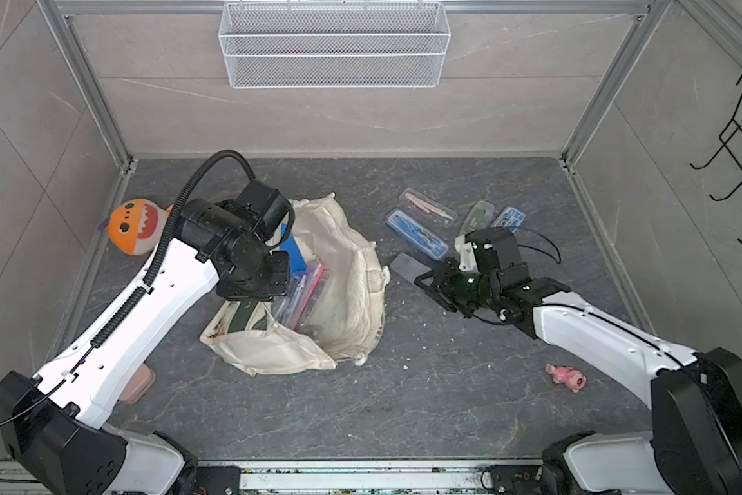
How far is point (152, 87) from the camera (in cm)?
110.6
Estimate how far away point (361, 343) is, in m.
0.805
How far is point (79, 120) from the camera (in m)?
1.069
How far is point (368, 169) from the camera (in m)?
1.206
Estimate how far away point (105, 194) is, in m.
1.220
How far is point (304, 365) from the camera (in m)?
0.750
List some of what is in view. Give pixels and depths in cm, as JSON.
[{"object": "clear case pink compass set", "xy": [433, 208], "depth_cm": 111.6}, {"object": "small pink toy figure", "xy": [568, 377], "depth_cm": 84.2}, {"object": "white wire mesh basket", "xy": [261, 49], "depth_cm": 102.4}]
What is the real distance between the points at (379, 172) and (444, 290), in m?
0.482
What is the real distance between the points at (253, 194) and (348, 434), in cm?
48.8
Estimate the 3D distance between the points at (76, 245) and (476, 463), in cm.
93.2
